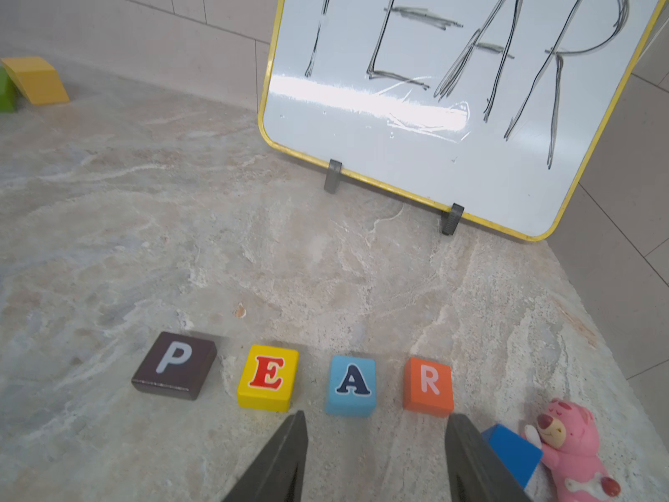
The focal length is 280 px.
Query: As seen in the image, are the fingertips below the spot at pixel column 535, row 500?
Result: No.
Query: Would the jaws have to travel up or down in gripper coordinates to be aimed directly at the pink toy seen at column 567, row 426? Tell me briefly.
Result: It's down in the gripper's frame.
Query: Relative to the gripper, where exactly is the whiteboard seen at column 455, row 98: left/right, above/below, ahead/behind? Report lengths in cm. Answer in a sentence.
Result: To touch the whiteboard, the robot must shift its gripper 8.2 cm to the right, 10.3 cm up and 27.5 cm forward.
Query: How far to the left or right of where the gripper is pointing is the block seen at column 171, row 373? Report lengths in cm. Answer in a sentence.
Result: Lining my fingers up with the block seen at column 171, row 373 takes a sideways move of 11.5 cm to the left.
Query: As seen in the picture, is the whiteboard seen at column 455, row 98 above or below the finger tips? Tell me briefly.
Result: In the picture, the whiteboard seen at column 455, row 98 is above the finger tips.
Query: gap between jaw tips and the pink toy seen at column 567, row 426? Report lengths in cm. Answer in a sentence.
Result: The gap between the jaw tips and the pink toy is about 15.6 cm.
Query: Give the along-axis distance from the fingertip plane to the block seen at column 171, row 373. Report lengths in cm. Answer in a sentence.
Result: Projected onto the approach axis, the distance from the fingertips to the block seen at column 171, row 373 comes to 5.2 cm.
